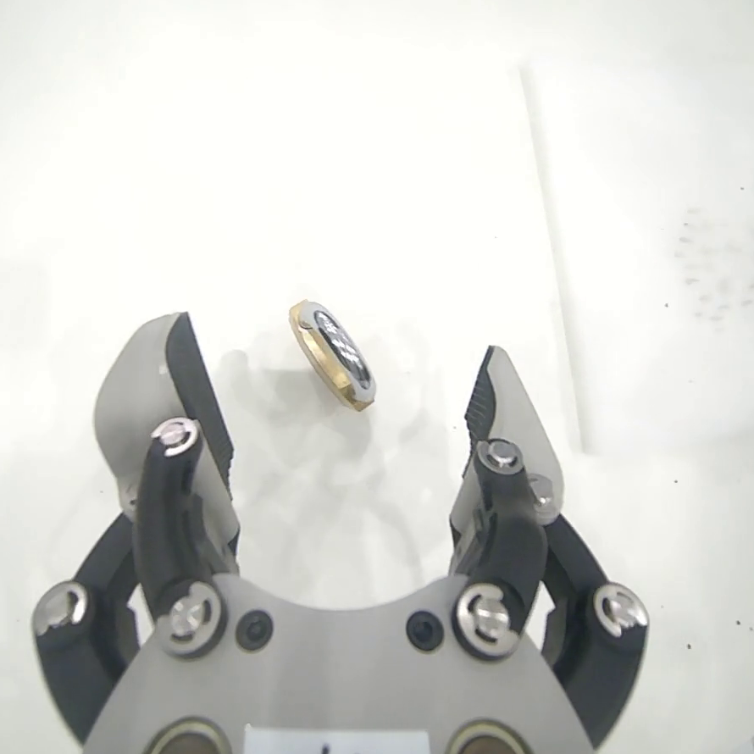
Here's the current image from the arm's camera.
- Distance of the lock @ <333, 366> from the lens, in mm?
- It's roughly 145 mm from the lens.
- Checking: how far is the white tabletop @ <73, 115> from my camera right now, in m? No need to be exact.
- Depth: 0.17 m.
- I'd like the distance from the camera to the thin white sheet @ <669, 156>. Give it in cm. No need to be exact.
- Around 20 cm.
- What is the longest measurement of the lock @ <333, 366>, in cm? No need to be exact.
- Probably 4 cm.
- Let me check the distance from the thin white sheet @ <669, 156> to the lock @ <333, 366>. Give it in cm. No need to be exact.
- Roughly 21 cm.
